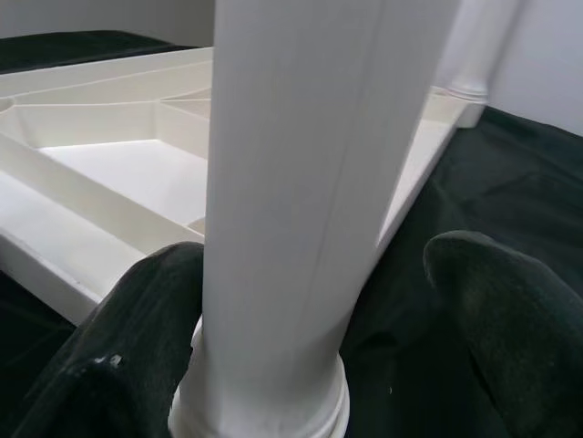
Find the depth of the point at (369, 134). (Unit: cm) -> 5.8 cm
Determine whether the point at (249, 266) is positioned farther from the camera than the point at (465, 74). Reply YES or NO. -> NO
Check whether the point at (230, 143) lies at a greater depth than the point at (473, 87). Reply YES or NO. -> NO
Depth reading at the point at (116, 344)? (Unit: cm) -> 5.7 cm
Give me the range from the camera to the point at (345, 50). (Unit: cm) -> 5.4 cm
